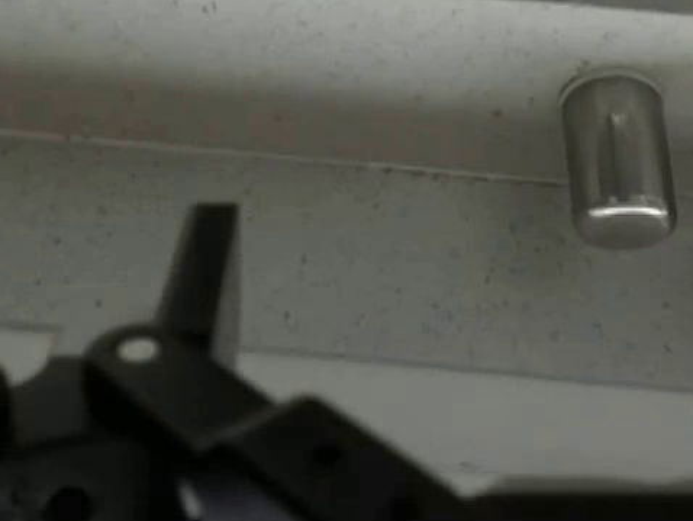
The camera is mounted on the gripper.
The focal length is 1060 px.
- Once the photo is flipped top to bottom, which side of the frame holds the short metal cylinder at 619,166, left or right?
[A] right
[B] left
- A
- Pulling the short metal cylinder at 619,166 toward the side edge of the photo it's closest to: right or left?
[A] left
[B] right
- B
